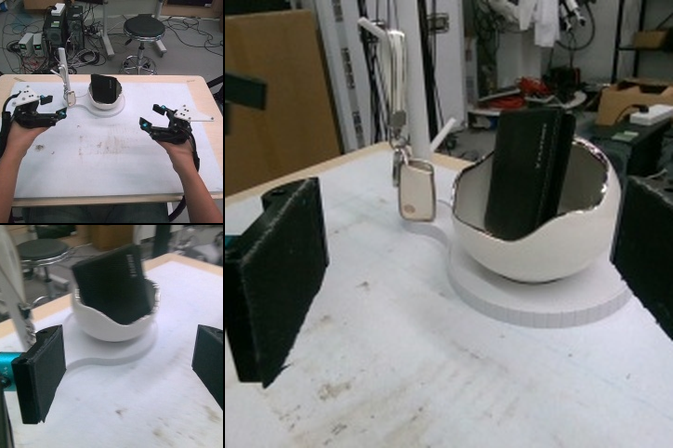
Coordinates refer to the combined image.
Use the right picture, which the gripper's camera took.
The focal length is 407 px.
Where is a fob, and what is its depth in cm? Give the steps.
Location: (416, 187)
Edges: (417, 159), (417, 221)
Apparent size = 221 - 159 = 62 px
Physical size ≈ 6.7 cm
Distance = focal length * physical size / apparent size = 407 * 6.7 / 62 = 44.0 cm
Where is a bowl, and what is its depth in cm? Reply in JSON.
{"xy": [535, 236], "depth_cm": 27.5}
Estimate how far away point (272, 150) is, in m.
1.857
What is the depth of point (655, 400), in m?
0.241
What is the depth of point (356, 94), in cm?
213.2
